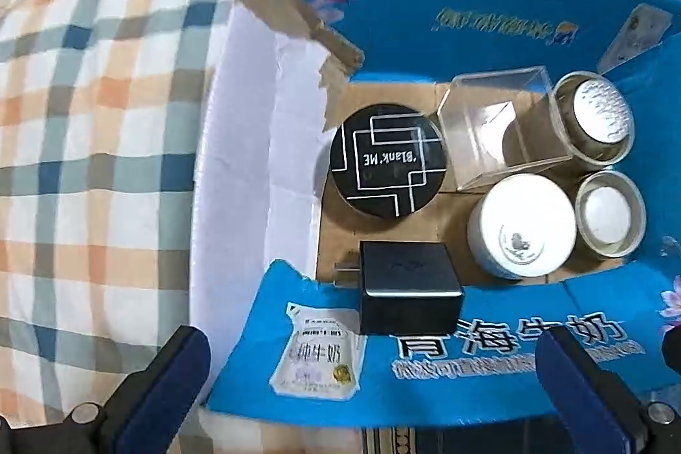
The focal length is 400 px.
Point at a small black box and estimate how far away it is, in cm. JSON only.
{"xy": [412, 293], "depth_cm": 20.1}
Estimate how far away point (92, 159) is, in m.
0.265
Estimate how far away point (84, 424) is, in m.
0.060
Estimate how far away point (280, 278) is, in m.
0.236
